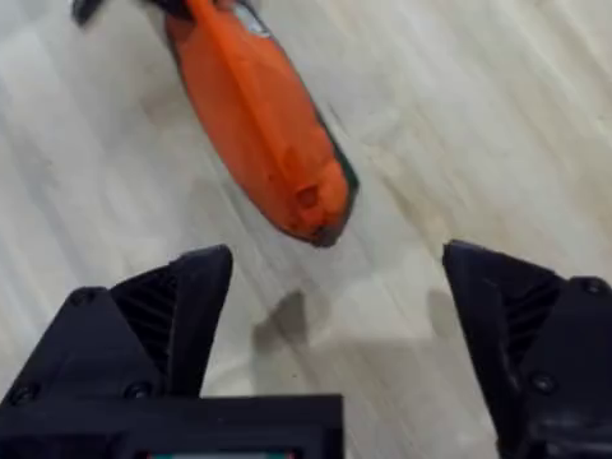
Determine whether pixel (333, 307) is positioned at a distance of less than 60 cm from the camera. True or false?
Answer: true
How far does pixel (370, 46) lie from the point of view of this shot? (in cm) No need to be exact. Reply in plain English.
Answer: From where the picture was taken, pixel (370, 46) is about 41 cm away.
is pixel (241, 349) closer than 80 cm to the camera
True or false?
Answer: true
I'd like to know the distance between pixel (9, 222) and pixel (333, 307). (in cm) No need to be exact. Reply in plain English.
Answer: The direct distance between pixel (9, 222) and pixel (333, 307) works out to 27 cm.
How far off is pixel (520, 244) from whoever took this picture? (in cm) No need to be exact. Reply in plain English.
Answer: In this image, the depth of pixel (520, 244) is roughly 37 cm.
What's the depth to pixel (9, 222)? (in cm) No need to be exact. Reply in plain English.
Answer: Relative to the camera, pixel (9, 222) sits at a depth of 39 cm.
